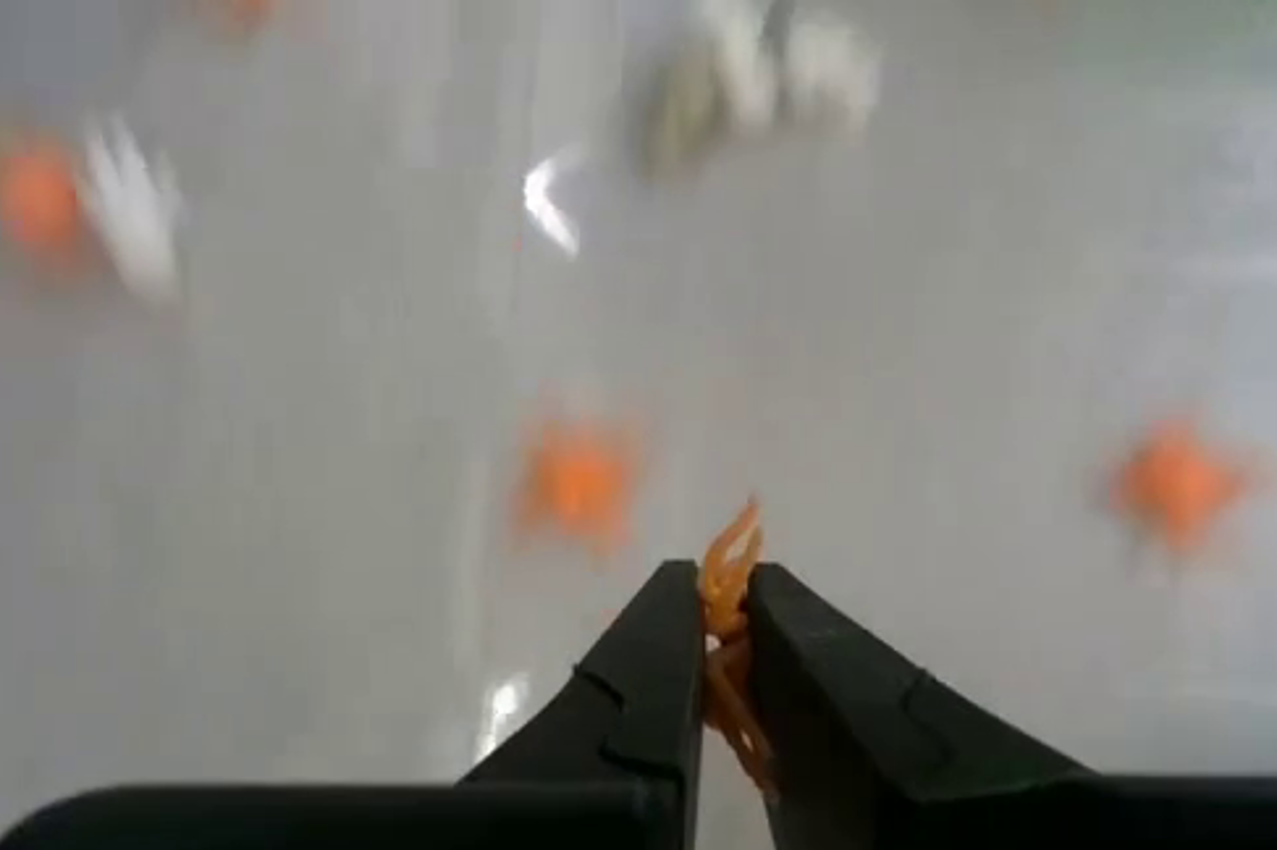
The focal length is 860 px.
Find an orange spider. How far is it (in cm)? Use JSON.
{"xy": [1178, 481], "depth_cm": 17.8}
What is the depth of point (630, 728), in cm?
6.6
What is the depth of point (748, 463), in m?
0.18
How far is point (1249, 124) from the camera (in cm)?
21.5
